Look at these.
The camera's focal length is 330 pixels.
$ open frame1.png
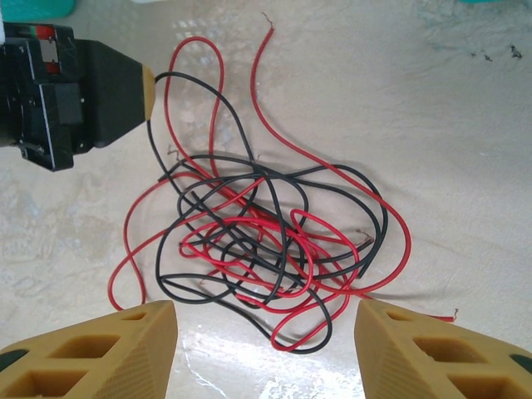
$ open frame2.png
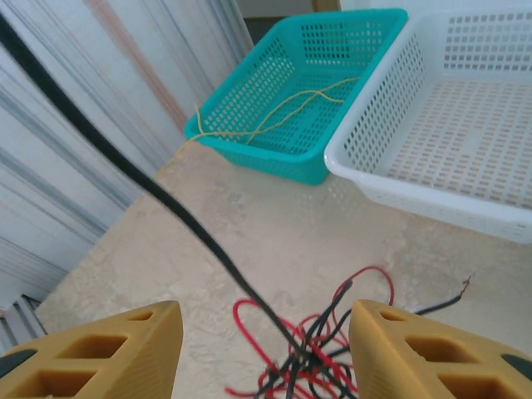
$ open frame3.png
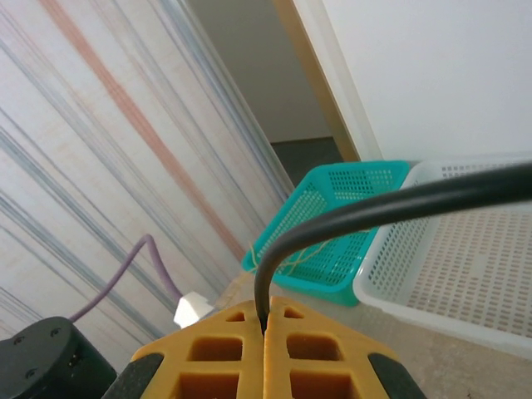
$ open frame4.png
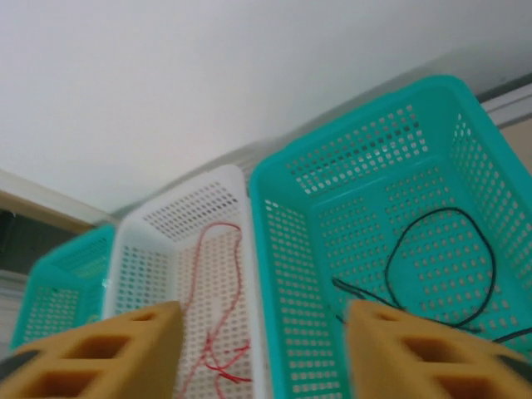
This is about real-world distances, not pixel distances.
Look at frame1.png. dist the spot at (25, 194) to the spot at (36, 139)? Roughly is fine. 23 cm
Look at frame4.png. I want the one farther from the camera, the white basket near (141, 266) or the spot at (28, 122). the white basket near (141, 266)
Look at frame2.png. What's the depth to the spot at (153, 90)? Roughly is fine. 70 cm
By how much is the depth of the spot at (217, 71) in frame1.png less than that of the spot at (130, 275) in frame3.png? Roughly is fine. 45 cm
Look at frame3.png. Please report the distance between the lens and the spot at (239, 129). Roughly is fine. 92 cm
